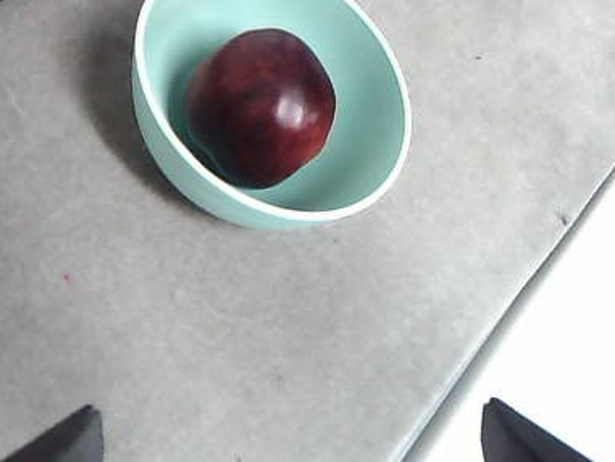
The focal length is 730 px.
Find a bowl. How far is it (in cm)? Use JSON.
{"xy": [367, 181], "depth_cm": 30.7}
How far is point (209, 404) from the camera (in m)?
0.291
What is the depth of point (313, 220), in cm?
27.9
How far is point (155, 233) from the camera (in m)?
0.305
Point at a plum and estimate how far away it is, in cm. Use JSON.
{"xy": [262, 107], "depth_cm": 28.3}
